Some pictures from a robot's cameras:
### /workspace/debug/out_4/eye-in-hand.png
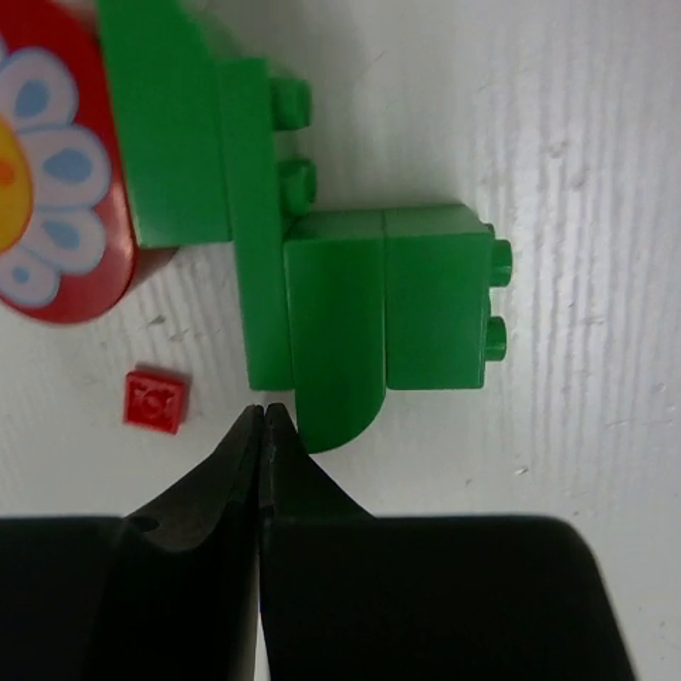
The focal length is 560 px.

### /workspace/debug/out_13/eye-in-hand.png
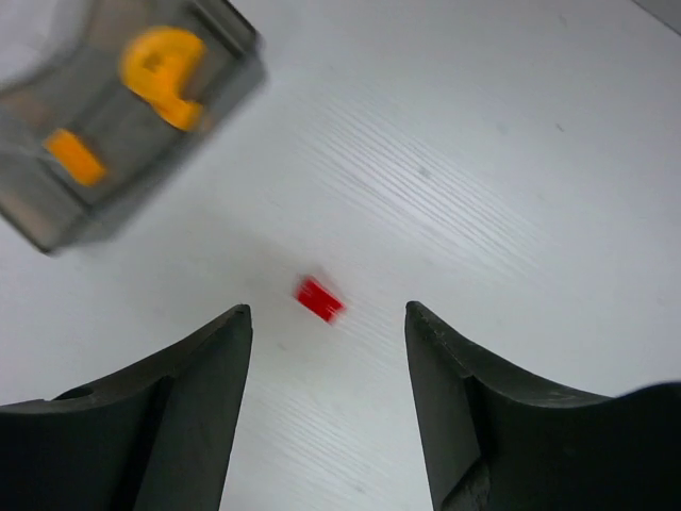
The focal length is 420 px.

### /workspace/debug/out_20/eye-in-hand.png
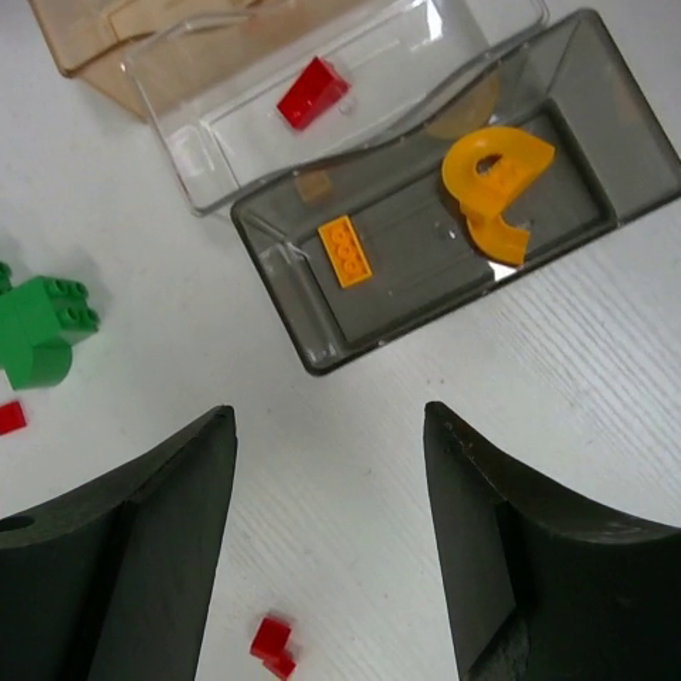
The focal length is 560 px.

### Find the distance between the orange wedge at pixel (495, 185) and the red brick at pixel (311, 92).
about 10.0 cm

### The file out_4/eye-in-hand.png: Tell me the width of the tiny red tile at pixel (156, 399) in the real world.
about 1.7 cm

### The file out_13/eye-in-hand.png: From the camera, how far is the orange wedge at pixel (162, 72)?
about 25.1 cm

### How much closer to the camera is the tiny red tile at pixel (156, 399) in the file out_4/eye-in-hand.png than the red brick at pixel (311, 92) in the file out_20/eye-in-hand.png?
11.5 cm

